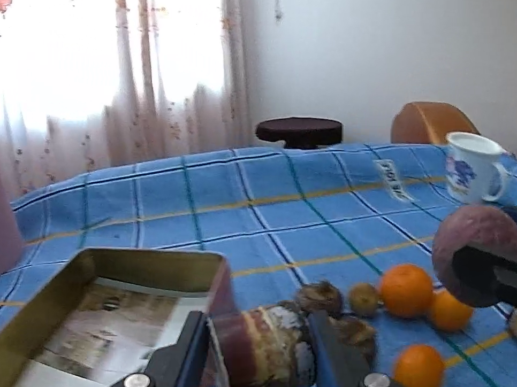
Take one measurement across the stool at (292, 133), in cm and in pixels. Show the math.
Actual span ≈ 58.2 cm
Edge pixels: (256, 133), (342, 133)
Apparent span = 342 − 256 = 86 px
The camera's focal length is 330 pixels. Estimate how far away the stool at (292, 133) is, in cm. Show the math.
Depth = focal length × actual span / apparent span = 330 × 58.2 / 86 = 223.3 cm
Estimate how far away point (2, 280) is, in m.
0.309
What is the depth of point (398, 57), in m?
2.035
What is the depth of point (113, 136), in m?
1.317
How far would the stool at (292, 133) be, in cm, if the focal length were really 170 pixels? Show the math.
Depth = focal length × actual span / apparent span = 170 × 58.2 / 86 = 115.0 cm
